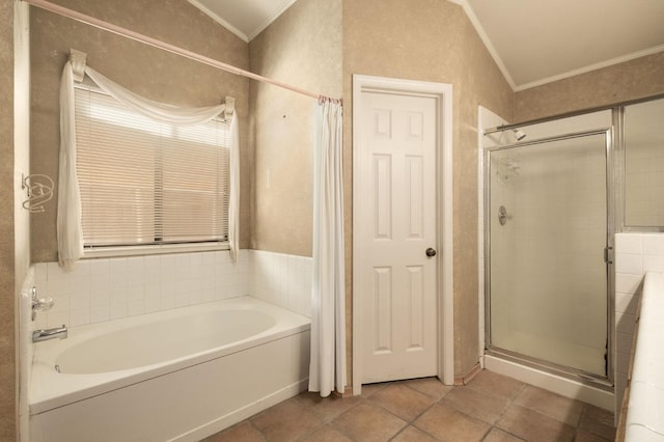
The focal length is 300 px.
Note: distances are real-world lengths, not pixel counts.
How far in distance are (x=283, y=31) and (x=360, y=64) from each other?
993 mm

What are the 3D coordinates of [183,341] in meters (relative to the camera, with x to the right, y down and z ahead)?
(-1.18, 0.95, 2.38)

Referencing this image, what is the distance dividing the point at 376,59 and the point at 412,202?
1.03 meters

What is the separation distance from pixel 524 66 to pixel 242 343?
350cm

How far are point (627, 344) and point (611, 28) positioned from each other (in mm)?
2432

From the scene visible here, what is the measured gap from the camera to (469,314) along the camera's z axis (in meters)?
2.32

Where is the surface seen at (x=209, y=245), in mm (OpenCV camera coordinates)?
(-1112, 221, 2721)

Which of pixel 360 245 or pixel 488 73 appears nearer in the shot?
pixel 360 245

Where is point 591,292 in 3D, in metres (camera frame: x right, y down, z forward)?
(2.23, 0.61, 2.58)

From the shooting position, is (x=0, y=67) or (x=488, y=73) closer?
(x=0, y=67)

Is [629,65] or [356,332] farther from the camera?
[629,65]

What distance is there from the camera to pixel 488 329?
246cm

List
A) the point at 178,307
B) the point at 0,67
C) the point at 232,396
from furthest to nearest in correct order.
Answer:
the point at 178,307 → the point at 232,396 → the point at 0,67

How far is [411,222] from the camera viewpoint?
2215 millimetres

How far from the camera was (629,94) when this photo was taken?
2.67 metres

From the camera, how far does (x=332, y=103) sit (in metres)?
2.00

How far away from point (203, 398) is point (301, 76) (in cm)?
231

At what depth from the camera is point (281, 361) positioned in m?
2.01

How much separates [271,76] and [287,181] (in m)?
1.02

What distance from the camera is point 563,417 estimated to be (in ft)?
5.90

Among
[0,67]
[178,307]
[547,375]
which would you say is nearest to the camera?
[0,67]

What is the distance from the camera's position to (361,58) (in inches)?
81.0

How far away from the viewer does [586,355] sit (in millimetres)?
2271
